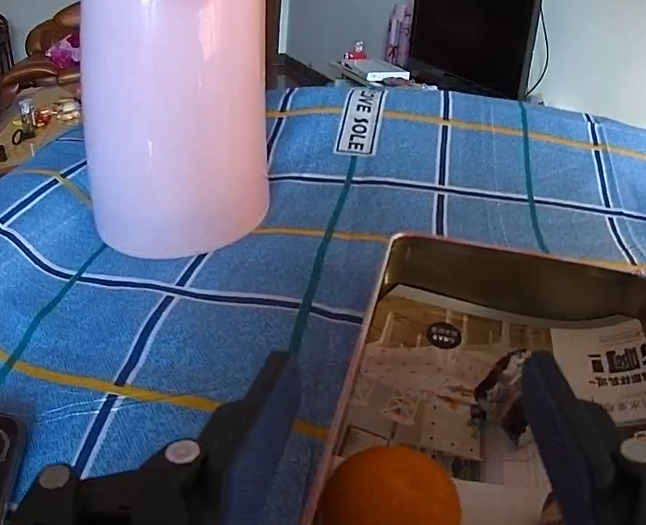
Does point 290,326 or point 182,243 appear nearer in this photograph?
point 290,326

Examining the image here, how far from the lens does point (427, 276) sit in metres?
0.252

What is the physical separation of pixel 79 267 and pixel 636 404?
0.338m

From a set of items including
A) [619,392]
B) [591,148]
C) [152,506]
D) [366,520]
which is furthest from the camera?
[591,148]

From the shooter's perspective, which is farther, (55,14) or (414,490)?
(55,14)

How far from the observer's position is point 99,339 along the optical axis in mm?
228

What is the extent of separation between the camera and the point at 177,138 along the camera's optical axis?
26.1 cm

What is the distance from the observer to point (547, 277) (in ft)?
0.751

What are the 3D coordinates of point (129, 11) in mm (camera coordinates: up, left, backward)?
(133, 113, -212)

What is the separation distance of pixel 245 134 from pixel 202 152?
3.6cm

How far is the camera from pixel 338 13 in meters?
3.043

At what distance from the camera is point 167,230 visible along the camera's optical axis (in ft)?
0.943

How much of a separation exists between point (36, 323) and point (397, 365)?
0.675ft

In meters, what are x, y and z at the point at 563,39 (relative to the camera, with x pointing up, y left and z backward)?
(0.832, -0.862, -1.398)

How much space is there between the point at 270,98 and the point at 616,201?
0.347 meters

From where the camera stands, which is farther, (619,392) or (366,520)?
(619,392)

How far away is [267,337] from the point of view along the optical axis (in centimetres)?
23.5

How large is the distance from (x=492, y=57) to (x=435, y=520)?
1.777 m

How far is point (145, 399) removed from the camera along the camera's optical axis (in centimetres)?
19.6

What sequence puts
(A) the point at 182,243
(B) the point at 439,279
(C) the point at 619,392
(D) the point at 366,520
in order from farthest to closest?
(A) the point at 182,243 > (B) the point at 439,279 > (C) the point at 619,392 > (D) the point at 366,520

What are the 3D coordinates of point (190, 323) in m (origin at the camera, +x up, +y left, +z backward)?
(-0.033, 0.072, -0.240)

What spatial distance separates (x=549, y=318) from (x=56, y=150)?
1.377 feet

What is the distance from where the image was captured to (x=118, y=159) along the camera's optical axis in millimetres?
264
